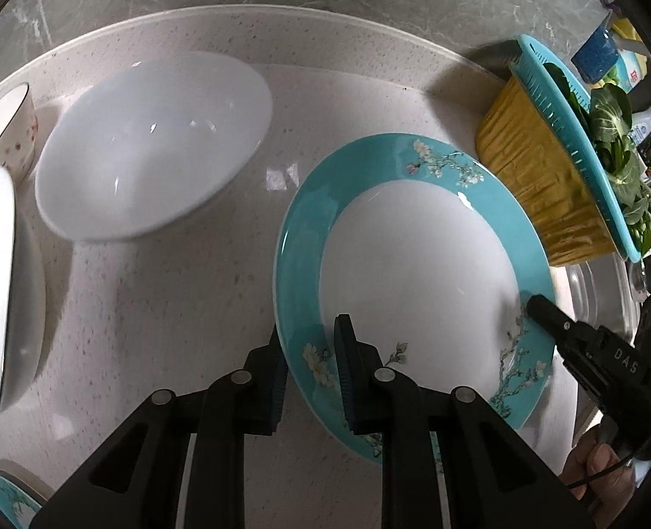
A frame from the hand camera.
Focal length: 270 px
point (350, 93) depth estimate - 0.224 m.
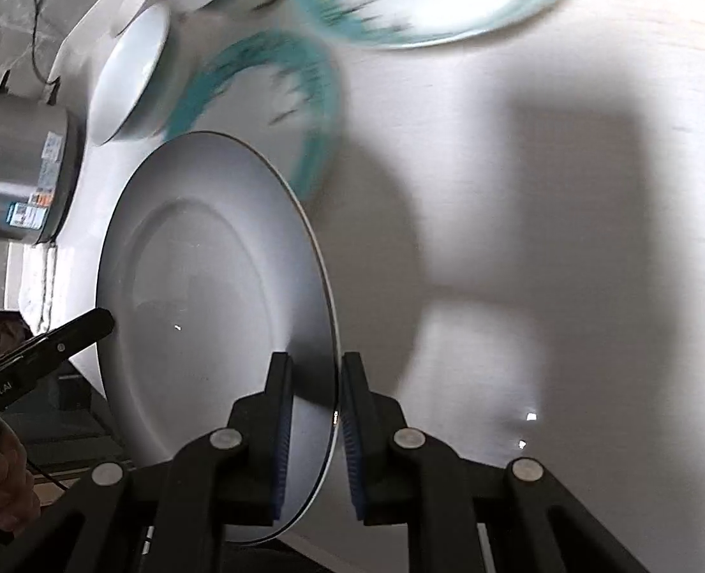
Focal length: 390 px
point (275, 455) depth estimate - 0.079 m.
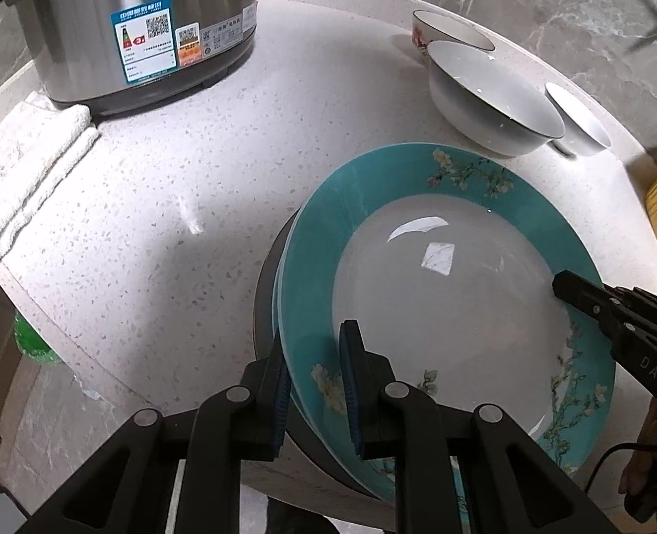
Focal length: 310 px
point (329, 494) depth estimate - 0.127 m.
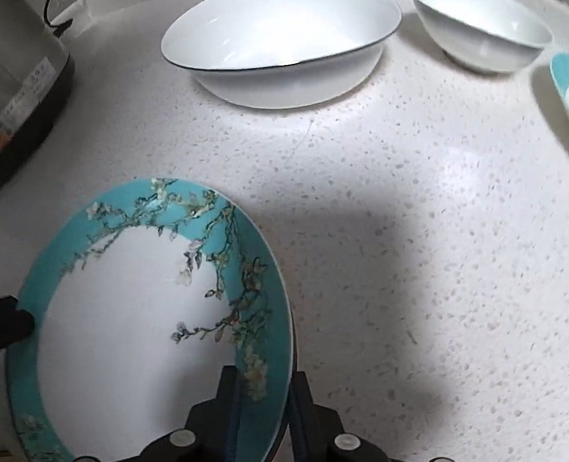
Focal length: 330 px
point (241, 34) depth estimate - 0.271 m.
